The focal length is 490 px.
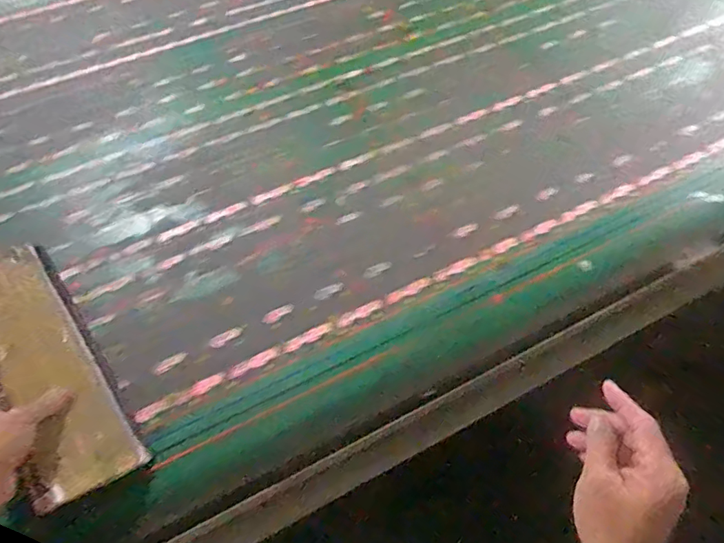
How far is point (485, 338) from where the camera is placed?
68.5 centimetres

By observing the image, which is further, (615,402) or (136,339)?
(136,339)

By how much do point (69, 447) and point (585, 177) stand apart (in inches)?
31.71

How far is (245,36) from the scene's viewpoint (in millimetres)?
1046

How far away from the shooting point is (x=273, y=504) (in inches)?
23.43

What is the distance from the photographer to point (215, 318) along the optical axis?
2.338 feet

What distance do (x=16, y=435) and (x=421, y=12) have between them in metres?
1.008

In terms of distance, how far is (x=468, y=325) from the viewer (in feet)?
2.259

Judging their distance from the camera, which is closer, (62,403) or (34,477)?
(34,477)

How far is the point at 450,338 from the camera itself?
681mm

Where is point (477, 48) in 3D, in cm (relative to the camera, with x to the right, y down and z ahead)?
(24.2, -46.5, 97.9)

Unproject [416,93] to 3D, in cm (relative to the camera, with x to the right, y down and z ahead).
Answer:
(10.6, -34.4, 91.8)

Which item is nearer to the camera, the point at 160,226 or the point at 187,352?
the point at 187,352

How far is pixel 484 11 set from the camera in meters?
1.041

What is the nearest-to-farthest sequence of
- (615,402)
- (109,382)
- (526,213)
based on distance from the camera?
(615,402)
(109,382)
(526,213)

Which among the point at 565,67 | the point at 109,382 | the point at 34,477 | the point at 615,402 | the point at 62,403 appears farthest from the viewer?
the point at 565,67

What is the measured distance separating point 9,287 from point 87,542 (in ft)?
1.251

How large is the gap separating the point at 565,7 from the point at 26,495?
1.235 meters

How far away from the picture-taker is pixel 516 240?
73.6 centimetres

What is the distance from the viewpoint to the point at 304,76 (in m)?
0.951

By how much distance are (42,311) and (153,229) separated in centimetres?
18.6

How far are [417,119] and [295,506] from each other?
0.645m

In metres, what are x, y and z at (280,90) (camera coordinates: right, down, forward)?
(-0.157, -0.353, 0.941)
